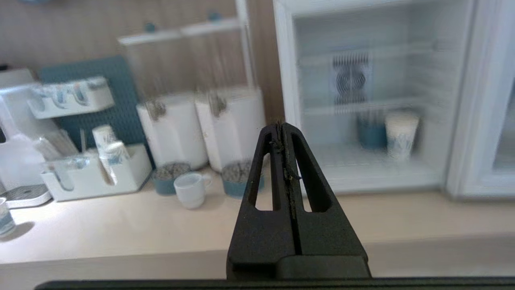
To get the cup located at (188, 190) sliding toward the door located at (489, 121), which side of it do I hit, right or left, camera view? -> Left
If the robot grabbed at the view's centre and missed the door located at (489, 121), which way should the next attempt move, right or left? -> Right
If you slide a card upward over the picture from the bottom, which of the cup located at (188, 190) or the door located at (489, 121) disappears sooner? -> The cup
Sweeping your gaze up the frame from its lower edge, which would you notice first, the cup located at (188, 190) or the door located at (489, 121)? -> The cup
